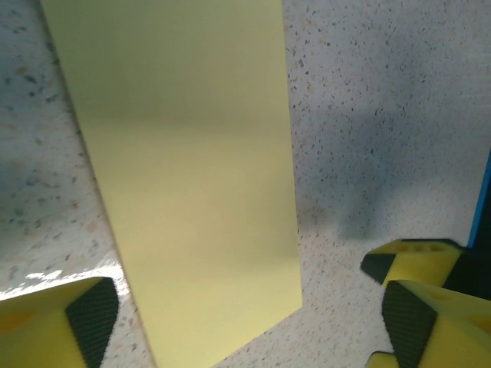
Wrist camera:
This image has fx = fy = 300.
How far away is the paper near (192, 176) from the hand's fingertips?
(A) 0.070 metres
(B) 0.149 metres
(C) 0.033 metres
Answer:
(A) 0.070 metres
